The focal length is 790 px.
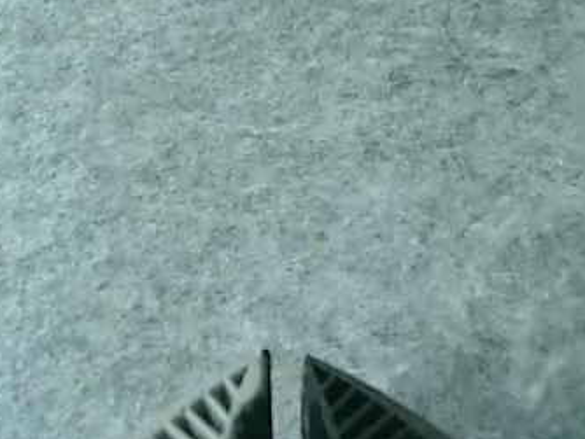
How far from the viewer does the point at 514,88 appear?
0.746 ft

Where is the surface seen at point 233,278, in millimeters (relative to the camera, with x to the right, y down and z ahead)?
(-16, 17, 221)

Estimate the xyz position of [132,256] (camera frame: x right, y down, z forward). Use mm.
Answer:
(-47, 11, 236)

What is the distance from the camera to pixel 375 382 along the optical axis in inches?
7.52

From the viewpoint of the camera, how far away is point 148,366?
0.701 ft

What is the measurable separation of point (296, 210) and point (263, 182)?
1.6 cm

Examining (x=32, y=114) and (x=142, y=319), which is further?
(x=32, y=114)

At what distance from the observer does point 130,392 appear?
211 mm

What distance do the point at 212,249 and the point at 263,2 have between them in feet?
0.326

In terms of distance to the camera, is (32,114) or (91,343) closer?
(91,343)

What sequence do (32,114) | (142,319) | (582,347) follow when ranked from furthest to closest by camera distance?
(32,114), (142,319), (582,347)

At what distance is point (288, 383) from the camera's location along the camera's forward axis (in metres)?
0.199

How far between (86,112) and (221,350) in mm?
109

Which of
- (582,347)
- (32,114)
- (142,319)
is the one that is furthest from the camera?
(32,114)

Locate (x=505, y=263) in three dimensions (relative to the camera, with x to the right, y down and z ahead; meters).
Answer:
(0.054, 0.011, 0.198)

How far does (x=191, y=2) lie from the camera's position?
0.291 meters

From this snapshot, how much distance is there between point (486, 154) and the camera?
0.714ft

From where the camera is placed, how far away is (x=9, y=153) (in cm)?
27.5

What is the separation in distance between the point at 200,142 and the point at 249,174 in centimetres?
2.3

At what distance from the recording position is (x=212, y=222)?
0.234m

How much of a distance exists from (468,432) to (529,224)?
0.057 metres

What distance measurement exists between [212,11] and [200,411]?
19.8cm
